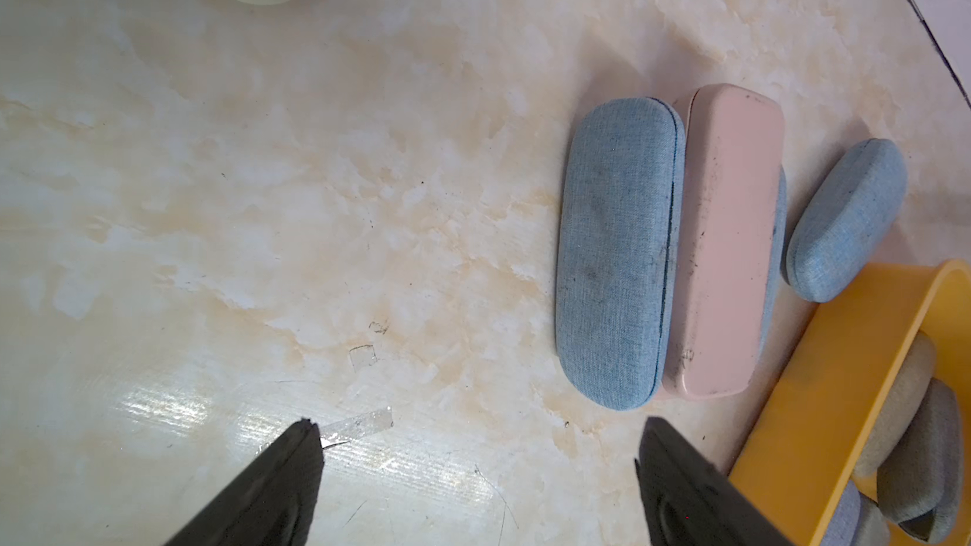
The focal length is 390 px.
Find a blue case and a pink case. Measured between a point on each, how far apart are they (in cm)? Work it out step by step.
Blue case: pixel (619, 226), depth ≈ 19.6 cm
Pink case: pixel (733, 121), depth ≈ 20.4 cm
Gap in the image plane ≈ 8.0 cm
Depth gap = 20.4 − 19.6 = 0.8 cm
Distance = √(gap in the image plane² + depth gap²) = √(8.0² + 0.8²) = 8.0 cm
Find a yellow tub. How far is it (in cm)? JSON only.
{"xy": [795, 463], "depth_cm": 28.5}
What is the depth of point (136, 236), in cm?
15.9
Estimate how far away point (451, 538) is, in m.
0.226
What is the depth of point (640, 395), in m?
0.197
